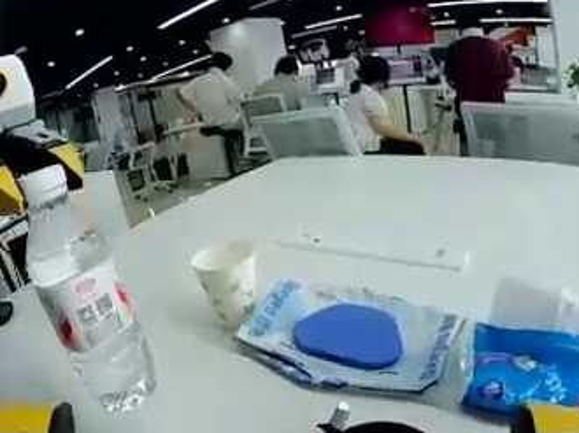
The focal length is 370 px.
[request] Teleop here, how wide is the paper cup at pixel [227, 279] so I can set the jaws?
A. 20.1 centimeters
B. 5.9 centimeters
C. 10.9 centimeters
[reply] B
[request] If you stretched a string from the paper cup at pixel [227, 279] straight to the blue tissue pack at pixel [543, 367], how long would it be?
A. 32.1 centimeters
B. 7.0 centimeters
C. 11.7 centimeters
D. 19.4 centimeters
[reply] A
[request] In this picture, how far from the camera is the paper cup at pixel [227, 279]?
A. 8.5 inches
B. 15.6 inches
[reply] B
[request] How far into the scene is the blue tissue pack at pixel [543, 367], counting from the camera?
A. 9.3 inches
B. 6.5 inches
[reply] A
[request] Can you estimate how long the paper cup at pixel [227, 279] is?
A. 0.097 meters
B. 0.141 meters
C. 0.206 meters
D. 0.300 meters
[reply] A
